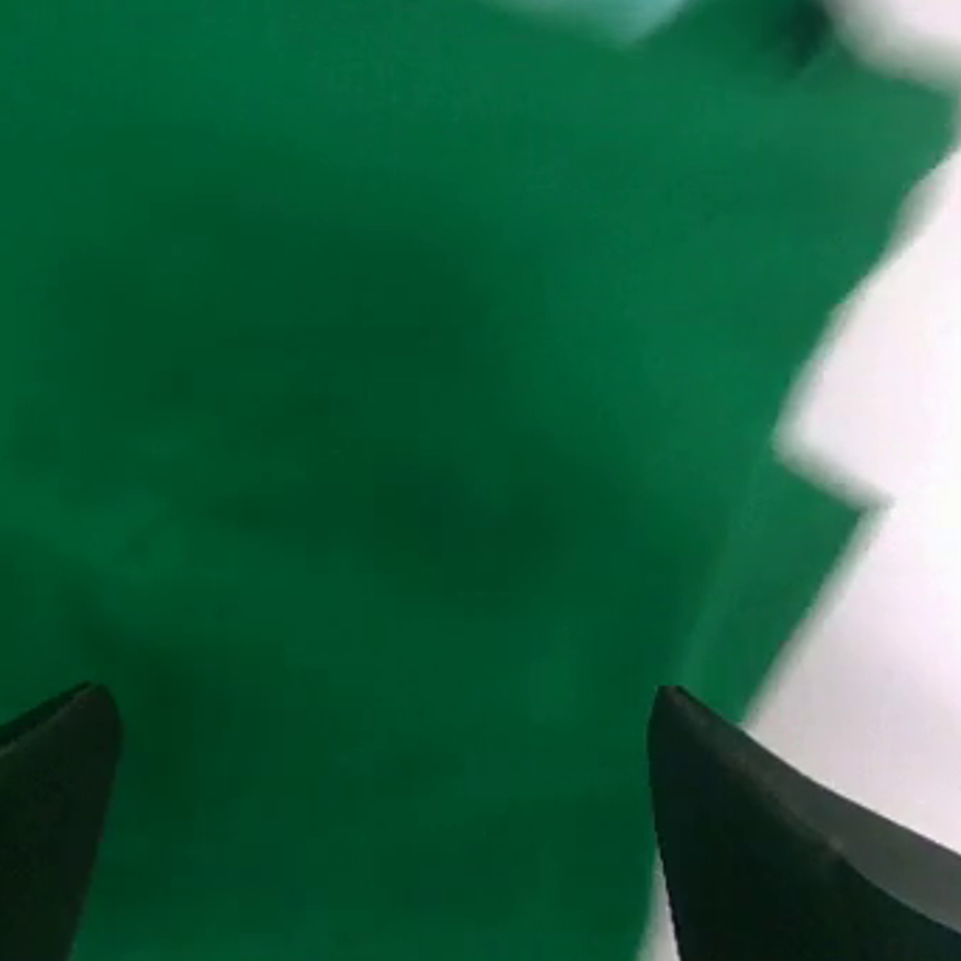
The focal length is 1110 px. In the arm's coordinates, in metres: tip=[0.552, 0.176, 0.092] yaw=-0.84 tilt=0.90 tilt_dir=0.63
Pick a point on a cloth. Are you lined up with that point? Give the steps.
Cloth: pixel (223, 321)
Where the gripper would land, going straight down: (350, 678)
Offset right in the picture ≈ -0.023 m
Offset up in the picture ≈ 0.064 m
Picture right, in the arm's axes = (cos(yaw), sin(yaw)) = (cos(-0.84), sin(-0.84)) = (0.667, -0.745)
Picture up, in the arm's axes = (-sin(yaw), cos(yaw)) = (0.745, 0.667)
Move = offset right × picture right + offset up × picture up = -0.023 × (0.667, -0.745) + 0.064 × (0.745, 0.667) = (0.032, 0.060) m
Goal = tip + move = (0.552, 0.176) + (0.032, 0.060) = (0.584, 0.236) m
Length of the move = √(0.032² + 0.060²) = 0.068 m
Lined up (within 0.02 m)? 0.068 ≥ 0.02, so no
